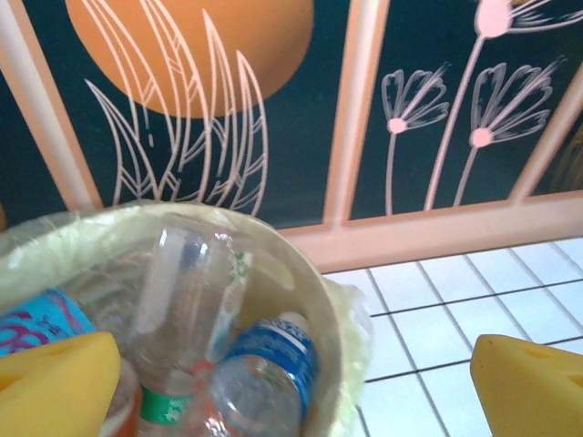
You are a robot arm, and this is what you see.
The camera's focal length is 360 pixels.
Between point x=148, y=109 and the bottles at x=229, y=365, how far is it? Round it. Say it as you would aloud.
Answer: thirty centimetres
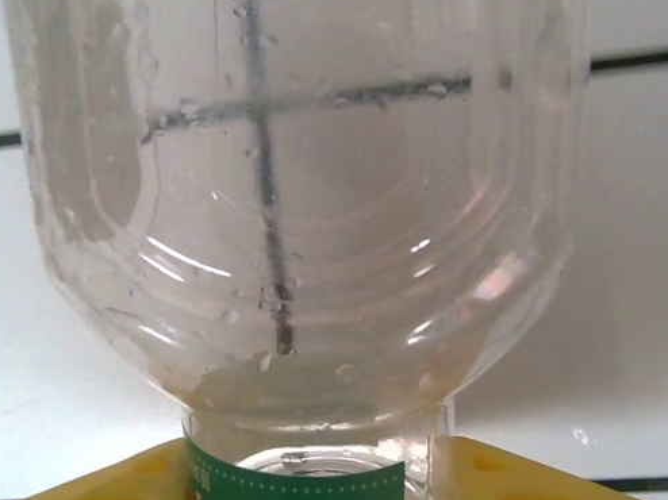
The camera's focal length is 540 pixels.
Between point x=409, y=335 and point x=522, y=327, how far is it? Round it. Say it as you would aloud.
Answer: three centimetres
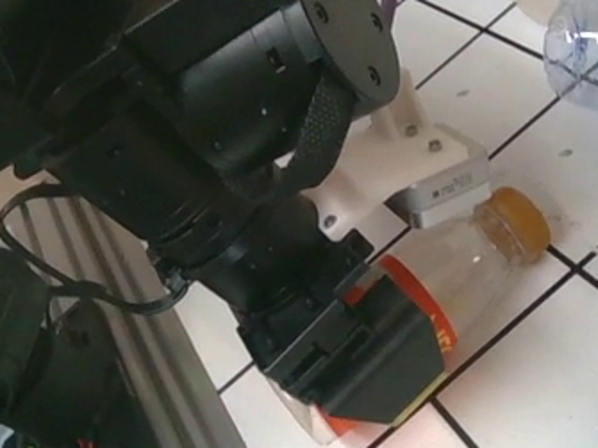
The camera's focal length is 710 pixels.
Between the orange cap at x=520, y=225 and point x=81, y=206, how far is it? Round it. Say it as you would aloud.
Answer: forty-three centimetres
